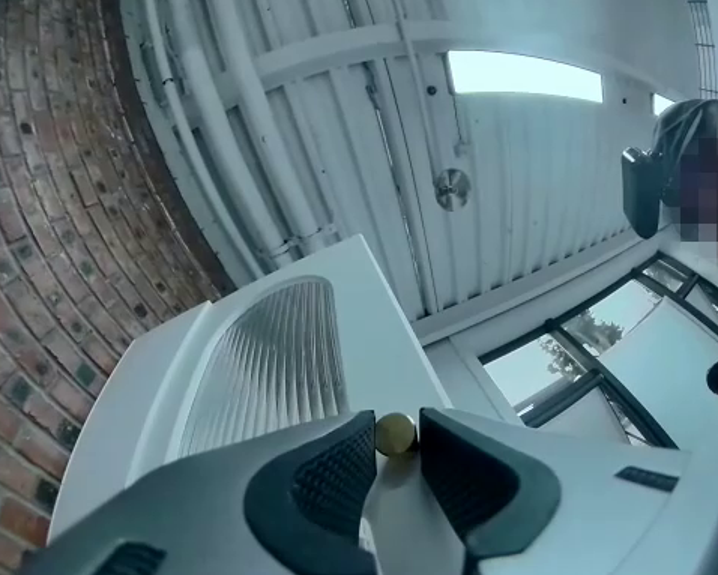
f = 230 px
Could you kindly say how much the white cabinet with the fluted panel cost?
Sorry, the photo can't tell me that.

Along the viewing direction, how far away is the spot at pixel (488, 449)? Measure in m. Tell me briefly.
The camera is 0.06 metres from the spot at pixel (488, 449).

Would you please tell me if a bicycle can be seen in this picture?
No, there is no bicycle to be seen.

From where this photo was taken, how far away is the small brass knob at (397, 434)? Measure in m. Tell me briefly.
Its depth is about 0.10 metres.

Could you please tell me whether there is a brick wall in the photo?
Yes, there is a brick wall on the left side.

